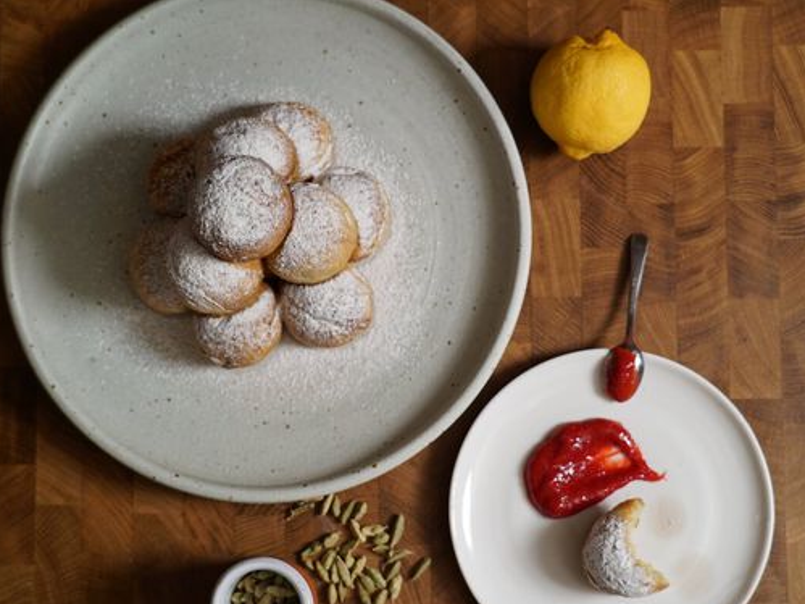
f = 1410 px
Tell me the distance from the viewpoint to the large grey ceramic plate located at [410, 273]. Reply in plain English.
Seen from the camera, the large grey ceramic plate located at [410, 273] lies at a depth of 80.2 cm.
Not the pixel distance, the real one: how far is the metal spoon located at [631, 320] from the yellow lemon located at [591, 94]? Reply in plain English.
The actual distance between the metal spoon located at [631, 320] and the yellow lemon located at [591, 94] is close to 13.4 cm.
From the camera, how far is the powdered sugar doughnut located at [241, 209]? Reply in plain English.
From the lens, the powdered sugar doughnut located at [241, 209] is about 70.6 cm away.
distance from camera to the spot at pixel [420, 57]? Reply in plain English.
From where the picture was taken, the spot at pixel [420, 57] is about 80.3 cm away.
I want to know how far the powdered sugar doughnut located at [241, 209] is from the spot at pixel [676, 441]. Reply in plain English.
In the real scene, the powdered sugar doughnut located at [241, 209] and the spot at pixel [676, 441] are separated by 29.3 cm, point to point.
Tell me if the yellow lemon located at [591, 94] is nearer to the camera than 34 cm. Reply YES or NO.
NO
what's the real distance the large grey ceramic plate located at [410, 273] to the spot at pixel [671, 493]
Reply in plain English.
The distance separating the large grey ceramic plate located at [410, 273] and the spot at pixel [671, 493] is roughly 19.9 cm.
